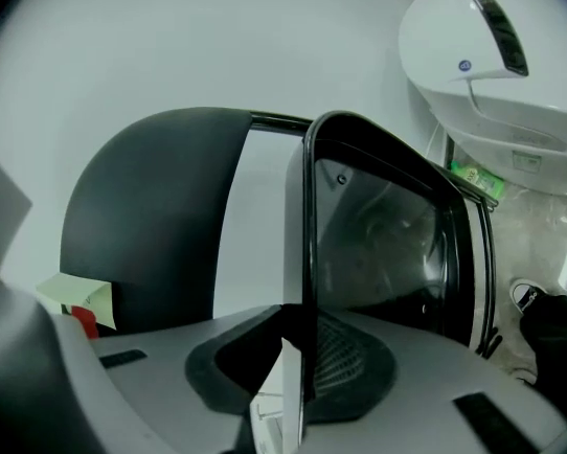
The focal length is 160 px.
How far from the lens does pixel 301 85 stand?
265 mm

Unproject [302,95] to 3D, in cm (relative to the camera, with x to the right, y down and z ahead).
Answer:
(3.8, -27.4, 27.3)

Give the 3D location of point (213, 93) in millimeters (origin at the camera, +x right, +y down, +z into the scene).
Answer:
(-134, -253, 236)

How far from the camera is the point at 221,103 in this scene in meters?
0.25

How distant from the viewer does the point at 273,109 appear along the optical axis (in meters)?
0.27

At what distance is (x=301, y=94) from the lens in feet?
0.89

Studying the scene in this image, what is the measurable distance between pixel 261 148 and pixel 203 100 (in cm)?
14.8

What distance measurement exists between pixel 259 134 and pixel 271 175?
8.1 centimetres

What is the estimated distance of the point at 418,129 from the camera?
0.35 m

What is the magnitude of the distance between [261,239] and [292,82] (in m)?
0.33

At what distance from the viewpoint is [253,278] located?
1.017 ft

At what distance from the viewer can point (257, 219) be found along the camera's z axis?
0.30 meters

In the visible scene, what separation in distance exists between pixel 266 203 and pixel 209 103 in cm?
22.5

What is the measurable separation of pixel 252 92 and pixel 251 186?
0.19 metres

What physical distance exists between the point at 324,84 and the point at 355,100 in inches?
3.31

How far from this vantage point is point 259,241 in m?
0.30

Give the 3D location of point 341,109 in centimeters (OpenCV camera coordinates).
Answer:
(12.9, -26.8, 29.8)

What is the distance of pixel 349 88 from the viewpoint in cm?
28.5
